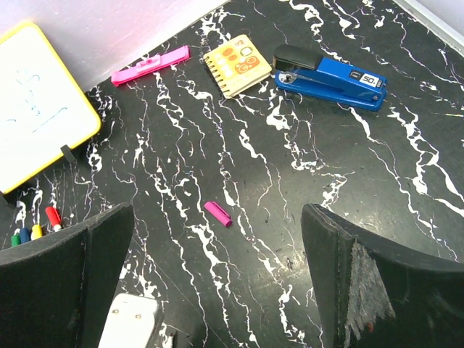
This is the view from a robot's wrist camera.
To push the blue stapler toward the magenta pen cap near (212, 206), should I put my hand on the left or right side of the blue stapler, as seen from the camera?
right
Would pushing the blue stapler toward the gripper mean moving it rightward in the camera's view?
no
